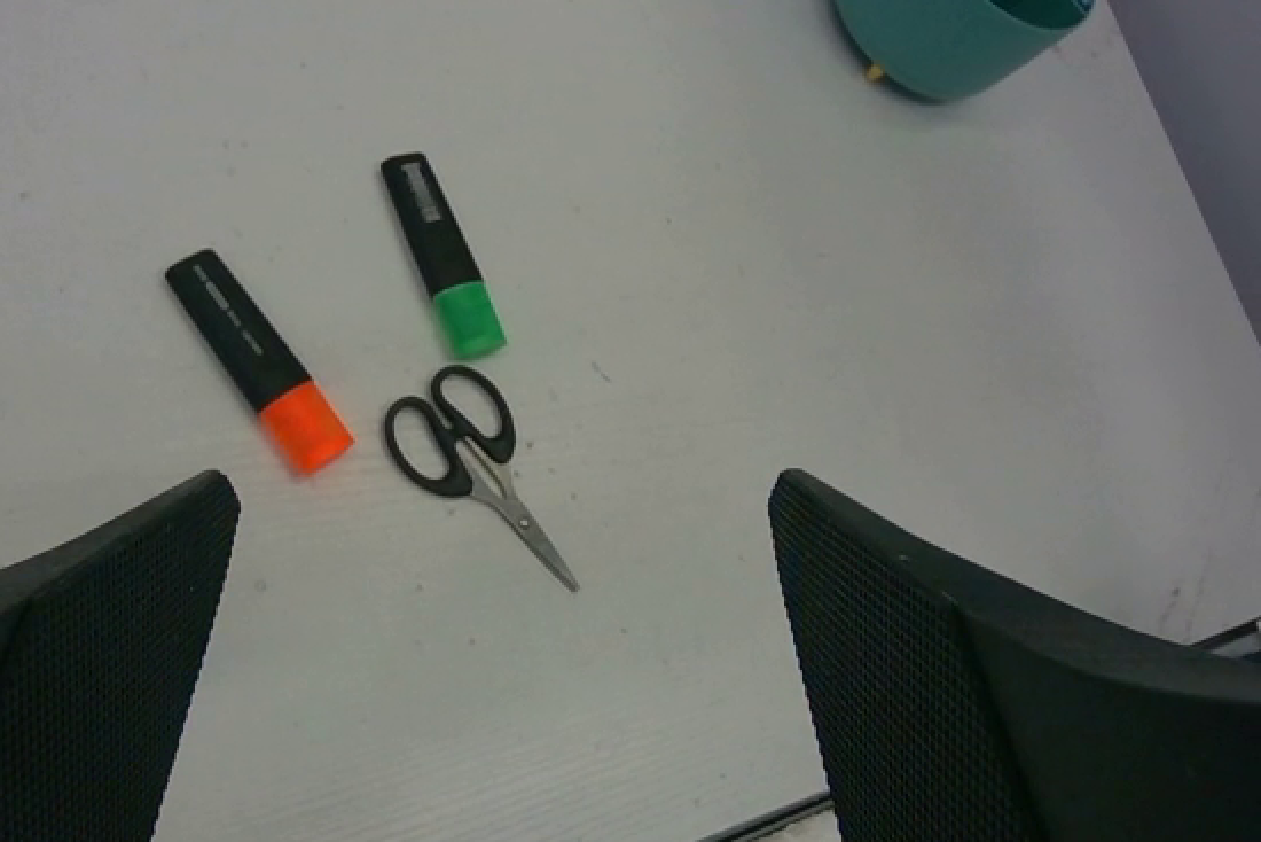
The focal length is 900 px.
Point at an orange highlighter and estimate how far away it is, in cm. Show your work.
Pixel: (255, 354)
Edges: (188, 258), (328, 462)
Apparent size = √((328 - 188)² + (462 - 258)²) = 247 px
Physical size ≈ 10.4 cm
Depth = focal length · physical size / apparent size = 900 · 10.4 / 247 = 37.9 cm
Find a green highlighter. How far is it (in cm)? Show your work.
Pixel: (452, 283)
Edges: (401, 156), (482, 353)
Apparent size = √((482 - 401)² + (353 - 156)²) = 213 px
Physical size ≈ 10.4 cm
Depth = focal length · physical size / apparent size = 900 · 10.4 / 213 = 43.9 cm
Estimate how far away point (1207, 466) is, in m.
0.605
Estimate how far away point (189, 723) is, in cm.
33.2
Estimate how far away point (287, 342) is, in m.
0.390
